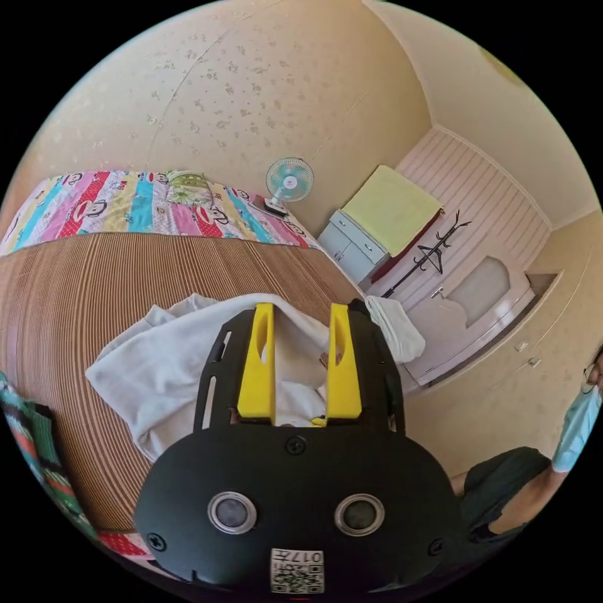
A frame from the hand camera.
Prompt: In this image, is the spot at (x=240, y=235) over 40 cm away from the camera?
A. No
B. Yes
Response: B.

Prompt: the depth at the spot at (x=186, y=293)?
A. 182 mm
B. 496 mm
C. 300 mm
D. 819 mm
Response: B.

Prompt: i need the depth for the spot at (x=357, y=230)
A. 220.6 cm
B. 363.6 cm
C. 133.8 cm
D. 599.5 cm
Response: A.

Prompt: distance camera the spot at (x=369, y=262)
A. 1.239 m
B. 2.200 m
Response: B.

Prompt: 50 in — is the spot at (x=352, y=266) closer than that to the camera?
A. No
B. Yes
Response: A.

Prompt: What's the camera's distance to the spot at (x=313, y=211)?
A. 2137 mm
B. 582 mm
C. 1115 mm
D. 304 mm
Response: A.

